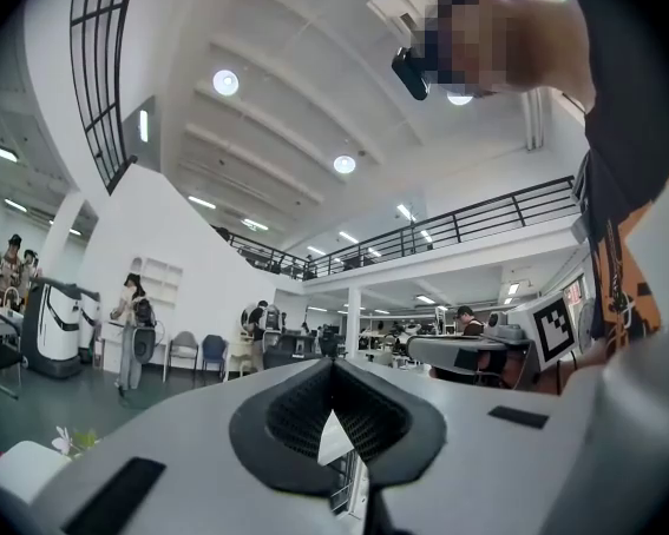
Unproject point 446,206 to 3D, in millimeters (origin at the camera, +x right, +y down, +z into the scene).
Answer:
(2756, -1505, 3860)

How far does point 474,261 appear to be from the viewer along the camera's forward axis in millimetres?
2659

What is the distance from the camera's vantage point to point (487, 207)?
9.554 feet

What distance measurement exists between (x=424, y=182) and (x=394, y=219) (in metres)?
1.463

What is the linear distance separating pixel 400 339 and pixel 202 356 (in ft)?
12.553

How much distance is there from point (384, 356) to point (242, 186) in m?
6.450

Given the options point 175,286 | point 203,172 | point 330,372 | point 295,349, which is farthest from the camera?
point 203,172

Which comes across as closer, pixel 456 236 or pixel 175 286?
pixel 175 286

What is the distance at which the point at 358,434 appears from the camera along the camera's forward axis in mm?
74

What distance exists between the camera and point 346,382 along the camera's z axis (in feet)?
0.293

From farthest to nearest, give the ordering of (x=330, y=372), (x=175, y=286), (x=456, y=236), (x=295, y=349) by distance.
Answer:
(x=456, y=236) > (x=175, y=286) > (x=295, y=349) > (x=330, y=372)

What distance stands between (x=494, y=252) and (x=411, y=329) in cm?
211.8

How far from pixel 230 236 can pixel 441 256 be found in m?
5.677

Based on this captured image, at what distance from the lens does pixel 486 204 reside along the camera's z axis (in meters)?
2.889

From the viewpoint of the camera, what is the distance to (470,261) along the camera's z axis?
2.717m

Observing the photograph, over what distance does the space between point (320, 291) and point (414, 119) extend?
16.636 ft

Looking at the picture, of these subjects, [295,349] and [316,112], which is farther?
[316,112]

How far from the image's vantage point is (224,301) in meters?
3.155

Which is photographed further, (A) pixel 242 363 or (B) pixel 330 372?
(A) pixel 242 363

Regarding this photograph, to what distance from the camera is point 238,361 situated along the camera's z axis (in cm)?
287.3

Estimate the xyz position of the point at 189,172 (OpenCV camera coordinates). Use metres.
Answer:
(-4.889, -3.263, 4.593)

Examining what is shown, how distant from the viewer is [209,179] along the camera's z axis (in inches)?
194.55

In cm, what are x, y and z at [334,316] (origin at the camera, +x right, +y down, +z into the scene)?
(0.3, 169.7, 600.0)
